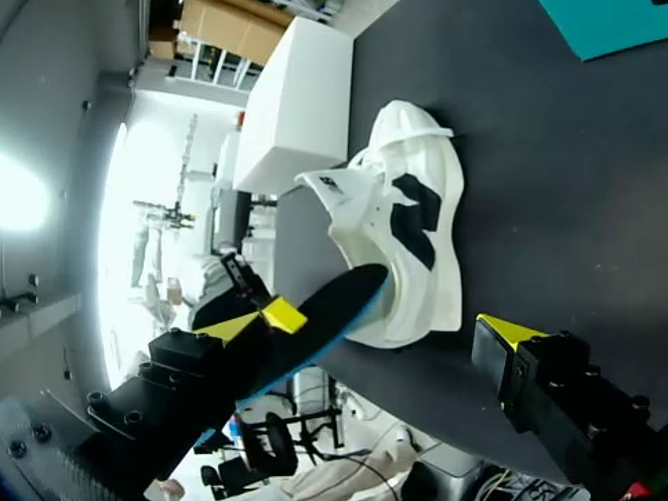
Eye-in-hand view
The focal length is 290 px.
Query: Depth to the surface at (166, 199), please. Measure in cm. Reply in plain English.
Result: In camera coordinates, the surface at (166, 199) has a depth of 392.1 cm.
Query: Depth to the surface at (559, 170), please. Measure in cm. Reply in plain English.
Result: In camera coordinates, the surface at (559, 170) has a depth of 19.0 cm.
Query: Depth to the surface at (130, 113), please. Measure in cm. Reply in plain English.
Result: In camera coordinates, the surface at (130, 113) has a depth of 360.3 cm.
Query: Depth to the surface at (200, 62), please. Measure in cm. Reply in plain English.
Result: In camera coordinates, the surface at (200, 62) has a depth of 380.2 cm.
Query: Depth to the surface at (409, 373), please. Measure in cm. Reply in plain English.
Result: In camera coordinates, the surface at (409, 373) has a depth of 35.1 cm.
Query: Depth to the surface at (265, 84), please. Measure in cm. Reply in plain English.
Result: In camera coordinates, the surface at (265, 84) has a depth of 57.2 cm.
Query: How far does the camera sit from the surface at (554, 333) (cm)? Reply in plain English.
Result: The surface at (554, 333) sits 19.0 cm from the camera.
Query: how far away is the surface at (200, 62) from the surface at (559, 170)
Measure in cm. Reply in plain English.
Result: In the real scene, the surface at (559, 170) and the surface at (200, 62) are separated by 532.5 cm, point to point.
